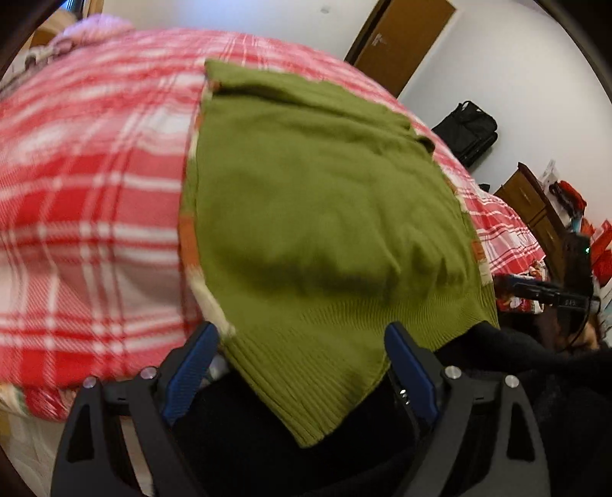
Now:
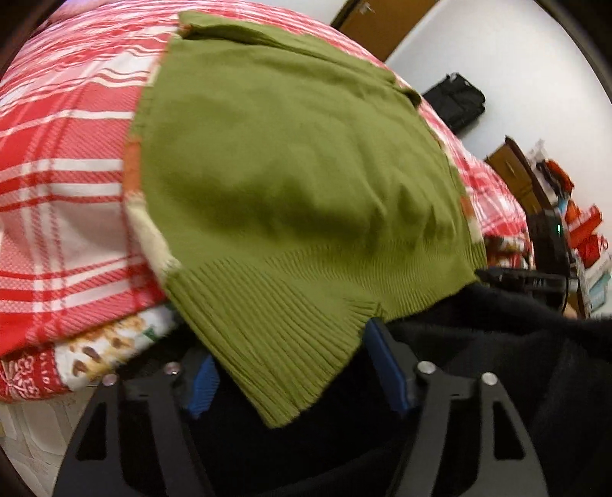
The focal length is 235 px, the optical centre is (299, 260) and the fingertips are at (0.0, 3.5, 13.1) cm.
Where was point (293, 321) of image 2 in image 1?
[322, 368]
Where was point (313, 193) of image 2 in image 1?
[338, 260]
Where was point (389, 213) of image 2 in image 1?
[403, 270]
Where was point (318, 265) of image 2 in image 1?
[342, 318]
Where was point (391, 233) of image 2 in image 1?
[405, 287]
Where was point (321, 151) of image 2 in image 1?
[344, 219]
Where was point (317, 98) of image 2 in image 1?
[339, 160]
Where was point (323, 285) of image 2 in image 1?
[346, 335]
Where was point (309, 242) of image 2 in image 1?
[334, 299]
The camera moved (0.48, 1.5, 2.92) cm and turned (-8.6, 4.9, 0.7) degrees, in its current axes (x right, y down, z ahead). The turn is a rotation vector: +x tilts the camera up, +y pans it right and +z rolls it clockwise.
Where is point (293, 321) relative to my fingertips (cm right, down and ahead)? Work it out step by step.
Match in image 1: (322, 368)
Lens distortion: small
Without the rotation = (322, 368) rotated by (8.6, -4.9, -0.7) degrees = (302, 327)
Disparity in x = 302 - 293 = 9 px, too small to triangulate
Depth by eye: about 9.9 cm
Right of the camera = (x - centre x) * depth / focal length = (293 - 299) * 9.9 / 235 = -0.3 cm
Down from the camera = (y - centre y) * depth / focal length = (321 - 260) * 9.9 / 235 = 2.6 cm
Offset = (right, down, depth) - fingertips = (-0.3, 2.6, 9.9) - (0.0, 3.5, 13.1) = (-0.3, -0.9, -3.2) cm
Between the fingers? maybe
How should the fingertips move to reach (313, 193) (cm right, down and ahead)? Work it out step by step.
Match in image 1: (338, 260)
Lens distortion: too large to triangulate
Depth by eye: about 14.1 cm
Right of the camera = (x - centre x) * depth / focal length = (313 - 299) * 14.1 / 235 = 0.8 cm
Down from the camera = (y - centre y) * depth / focal length = (193 - 260) * 14.1 / 235 = -4.0 cm
Offset = (right, down, depth) - fingertips = (0.8, -4.0, 14.1) - (0.0, 3.5, 13.1) = (0.8, -7.5, 1.0) cm
Between the fingers? no
